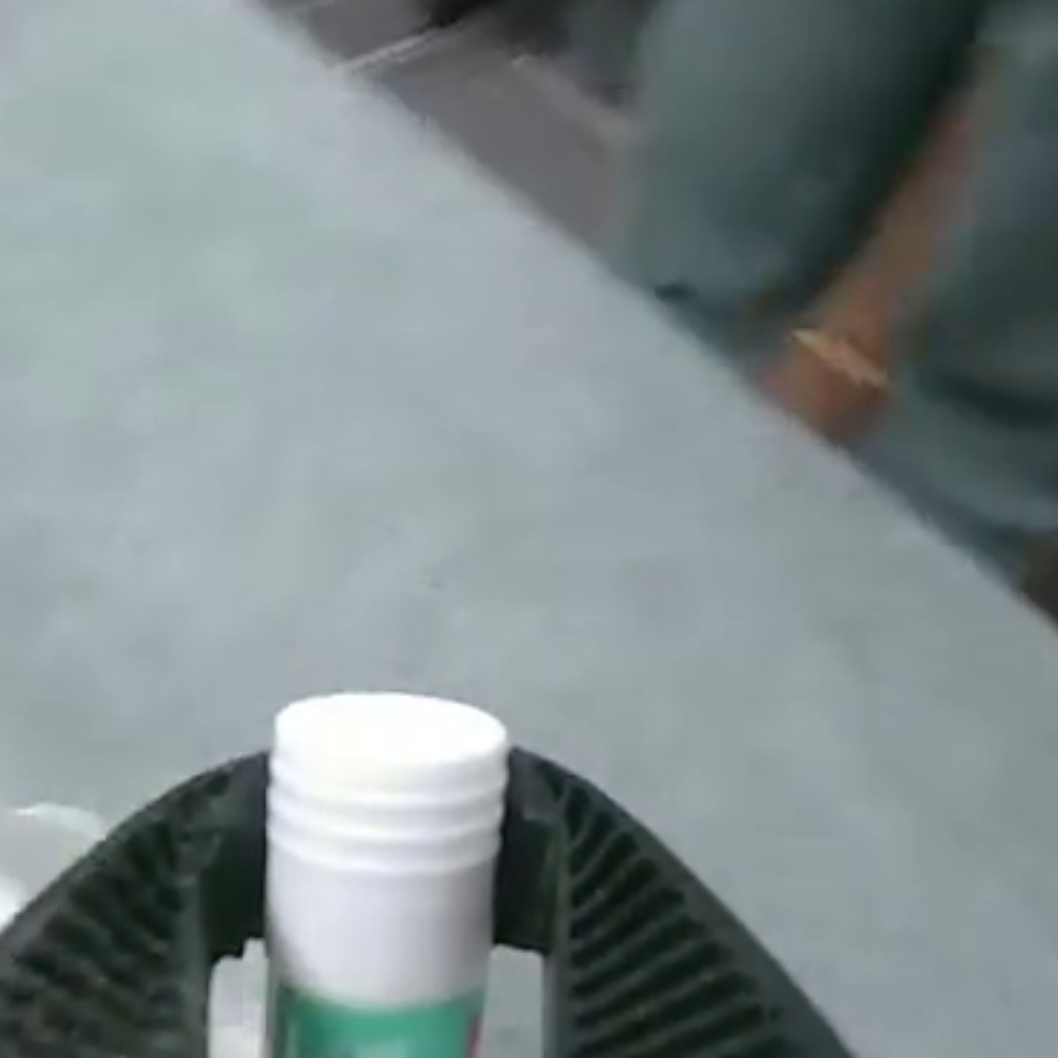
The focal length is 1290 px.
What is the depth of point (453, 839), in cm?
11.9
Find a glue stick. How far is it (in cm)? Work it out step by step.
Position in the image: (387, 784)
Opposite edges: (272, 984), (481, 990)
Size in pixels = √((481 - 272)² + (990 - 984)²) = 209 px
True size ≈ 2.0 cm
Distance = focal length × true size / size in pixels = 1290 × 2.0 / 209 = 12.3 cm
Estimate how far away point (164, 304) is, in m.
0.502
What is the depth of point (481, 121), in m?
1.607
